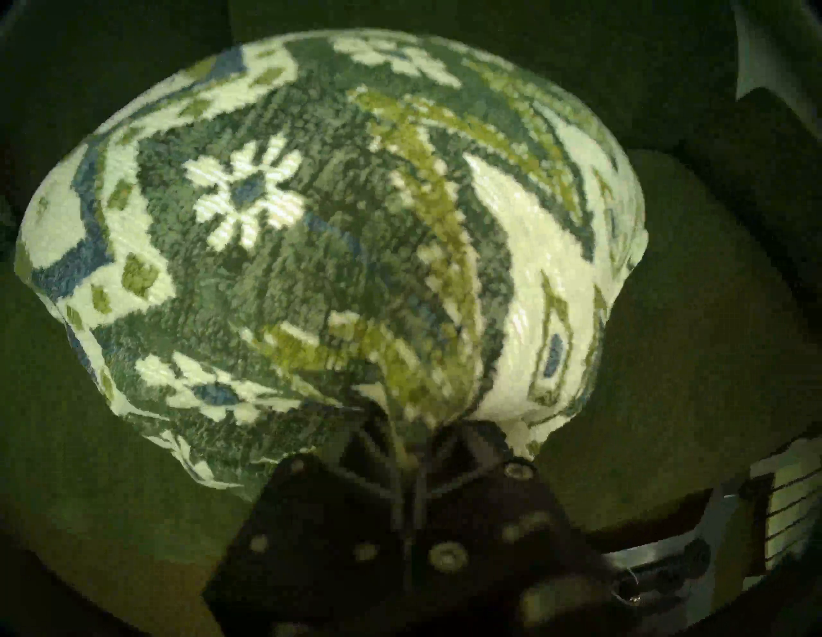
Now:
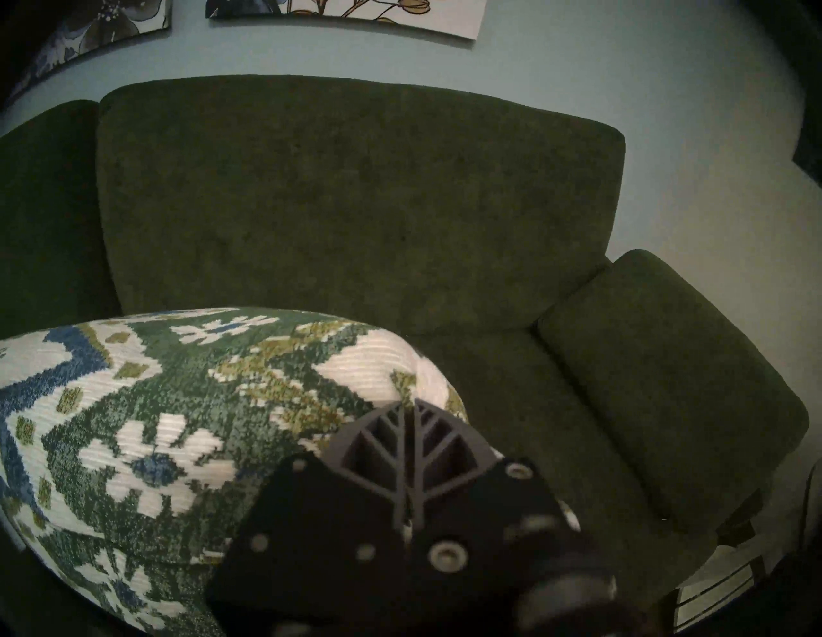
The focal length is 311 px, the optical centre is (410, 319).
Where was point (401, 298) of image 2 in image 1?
[558, 79]
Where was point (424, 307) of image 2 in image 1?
[581, 94]
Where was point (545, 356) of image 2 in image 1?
[695, 174]
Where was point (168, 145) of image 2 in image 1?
out of view
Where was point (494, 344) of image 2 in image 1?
[646, 154]
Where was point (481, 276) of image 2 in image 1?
[639, 70]
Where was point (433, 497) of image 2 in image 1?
on the gripper
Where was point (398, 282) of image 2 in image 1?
[557, 58]
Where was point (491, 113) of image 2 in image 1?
out of view
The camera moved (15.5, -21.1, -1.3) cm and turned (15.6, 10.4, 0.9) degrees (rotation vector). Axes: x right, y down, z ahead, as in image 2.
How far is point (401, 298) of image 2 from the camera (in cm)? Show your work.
Same point in image 1: (558, 79)
Lens distortion: too large to triangulate
Estimated depth ~ 56.4 cm
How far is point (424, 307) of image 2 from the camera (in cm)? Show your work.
Same point in image 1: (581, 94)
Lens distortion: too large to triangulate
Estimated depth ~ 58.7 cm
